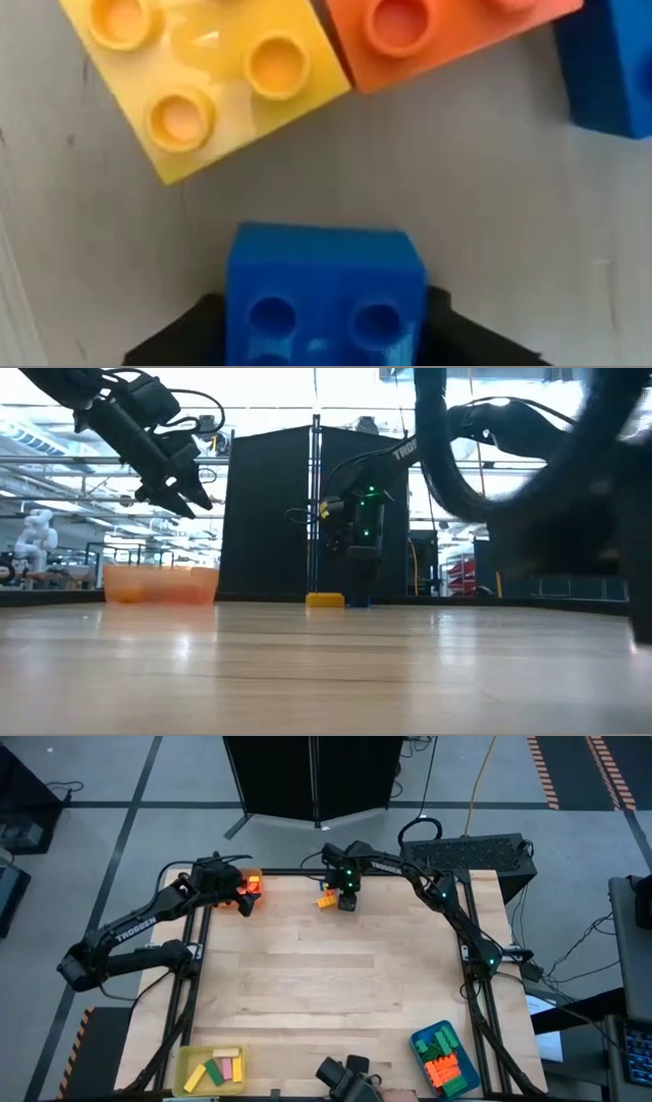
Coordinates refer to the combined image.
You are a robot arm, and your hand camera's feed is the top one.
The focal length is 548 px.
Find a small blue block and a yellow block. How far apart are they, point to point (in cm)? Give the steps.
Small blue block: at (321, 351), depth ≈ 8.7 cm
Yellow block: at (185, 29), depth ≈ 6.8 cm
Difference in the image plane ≈ 4.9 cm
Depth difference = 8.7 − 6.8 = 1.9 cm
Distance = √(difference in the image plane² + depth difference²) = √(4.9² + 1.9²) = 5.3 cm
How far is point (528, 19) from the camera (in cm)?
6.5
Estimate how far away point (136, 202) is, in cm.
9.8
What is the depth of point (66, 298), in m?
0.105
